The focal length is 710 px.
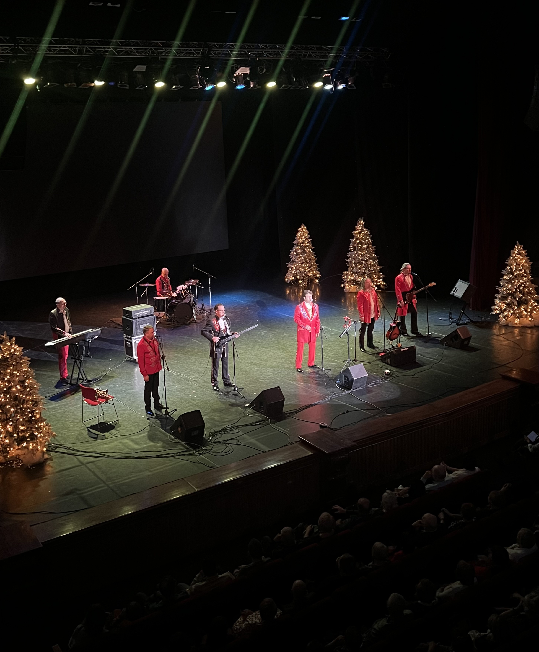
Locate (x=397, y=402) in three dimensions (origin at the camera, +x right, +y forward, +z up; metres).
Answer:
(1.78, 9.84, -1.07)

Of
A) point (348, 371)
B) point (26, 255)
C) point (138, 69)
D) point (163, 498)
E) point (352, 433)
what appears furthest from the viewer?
point (26, 255)

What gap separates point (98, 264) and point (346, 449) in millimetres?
10734

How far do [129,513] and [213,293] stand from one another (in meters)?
10.9

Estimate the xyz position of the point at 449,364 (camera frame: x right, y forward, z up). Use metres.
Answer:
(2.88, 11.32, -0.61)

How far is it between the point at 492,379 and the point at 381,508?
15.4 ft

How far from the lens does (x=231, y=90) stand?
17.6m

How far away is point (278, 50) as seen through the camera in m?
13.8

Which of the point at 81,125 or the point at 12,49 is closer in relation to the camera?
the point at 12,49

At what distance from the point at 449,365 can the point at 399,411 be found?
2186 millimetres

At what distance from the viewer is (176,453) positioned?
27.9 feet

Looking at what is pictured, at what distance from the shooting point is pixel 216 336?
10.2 m

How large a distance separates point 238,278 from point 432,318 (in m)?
6.29

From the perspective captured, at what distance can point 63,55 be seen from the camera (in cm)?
1243

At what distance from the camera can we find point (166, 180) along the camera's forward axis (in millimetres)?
17422

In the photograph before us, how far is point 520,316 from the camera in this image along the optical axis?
1330cm

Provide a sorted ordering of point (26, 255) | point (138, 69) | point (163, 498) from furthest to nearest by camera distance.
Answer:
point (26, 255) → point (138, 69) → point (163, 498)

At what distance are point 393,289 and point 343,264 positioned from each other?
6.97ft

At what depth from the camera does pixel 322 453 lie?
7703mm

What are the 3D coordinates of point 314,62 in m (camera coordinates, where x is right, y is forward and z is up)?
(0.92, 14.53, 5.41)

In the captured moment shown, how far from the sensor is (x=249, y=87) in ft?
47.0

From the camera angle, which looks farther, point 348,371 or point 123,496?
point 348,371

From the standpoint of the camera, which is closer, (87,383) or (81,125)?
(87,383)
